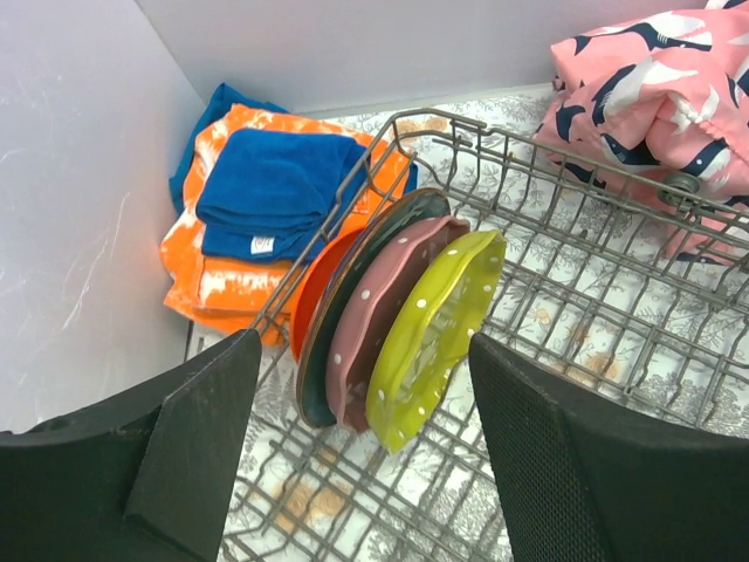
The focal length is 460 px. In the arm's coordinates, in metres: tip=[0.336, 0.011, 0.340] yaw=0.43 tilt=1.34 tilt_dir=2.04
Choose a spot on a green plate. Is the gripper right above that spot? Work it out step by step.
Green plate: at (464, 262)
Spot straight below the gripper: (416, 451)
Gap right in the image ≈ 0.044 m
Gap up in the image ≈ 0.094 m
Image right, in the arm's axes = (cos(yaw), sin(yaw)) = (cos(0.43), sin(0.43)) = (0.909, 0.417)
Image up, in the arm's axes = (-sin(yaw), cos(yaw)) = (-0.417, 0.909)
Move = gap right × image right + gap up × image up = 0.044 × (0.909, 0.417) + 0.094 × (-0.417, 0.909) = (0.001, 0.104) m
Goal = tip + move = (0.336, 0.011) + (0.001, 0.104) = (0.337, 0.115) m
Length of the move = √(0.001² + 0.104²) = 0.104 m
Lined up (within 0.02 m)? 0.104 ≥ 0.02, so no
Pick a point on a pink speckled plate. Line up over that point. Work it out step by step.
Pink speckled plate: at (386, 286)
Spot straight below the gripper: (416, 451)
Gap right in the image ≈ -0.005 m
Gap up in the image ≈ 0.078 m
Image right, in the arm's axes = (cos(yaw), sin(yaw)) = (cos(0.43), sin(0.43)) = (0.909, 0.417)
Image up, in the arm's axes = (-sin(yaw), cos(yaw)) = (-0.417, 0.909)
Move = gap right × image right + gap up × image up = -0.005 × (0.909, 0.417) + 0.078 × (-0.417, 0.909) = (-0.037, 0.069) m
Goal = tip + move = (0.336, 0.011) + (-0.037, 0.069) = (0.299, 0.080) m
Length of the move = √((-0.037)² + 0.069²) = 0.078 m
Lined up already (within 0.02 m)? 0.078 ≥ 0.02, so no
